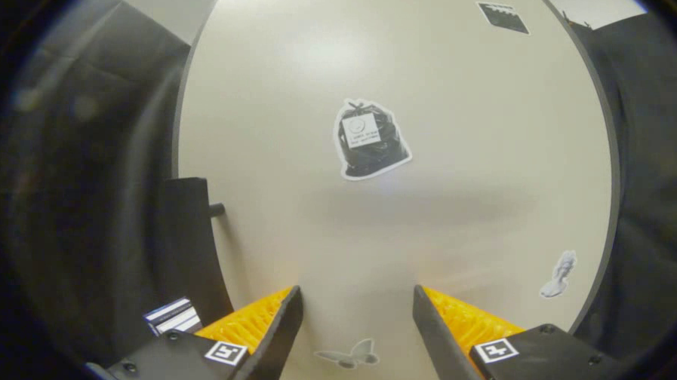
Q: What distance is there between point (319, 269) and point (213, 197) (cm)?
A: approximately 10.2 cm
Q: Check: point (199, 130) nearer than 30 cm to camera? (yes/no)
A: yes
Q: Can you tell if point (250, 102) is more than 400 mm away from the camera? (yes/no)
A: no
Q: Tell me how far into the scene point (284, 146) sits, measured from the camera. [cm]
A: approximately 16.8 cm
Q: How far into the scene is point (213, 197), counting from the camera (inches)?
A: approximately 7.0 in
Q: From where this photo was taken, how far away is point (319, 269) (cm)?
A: approximately 16.3 cm
